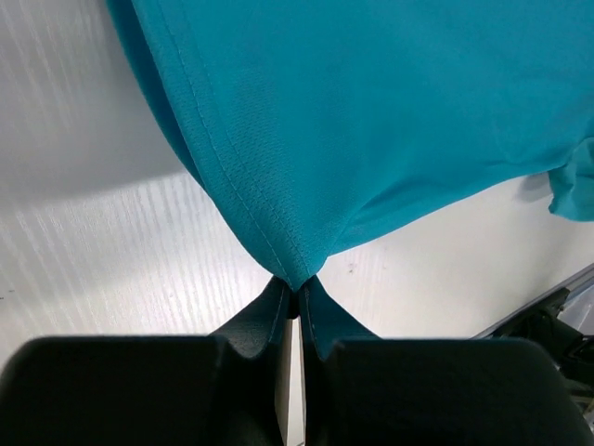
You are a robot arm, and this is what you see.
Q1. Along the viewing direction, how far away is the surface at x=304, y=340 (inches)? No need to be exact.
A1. 3 inches.

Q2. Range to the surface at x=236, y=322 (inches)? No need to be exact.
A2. 3 inches.

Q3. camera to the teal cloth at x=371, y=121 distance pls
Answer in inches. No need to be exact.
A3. 8 inches.

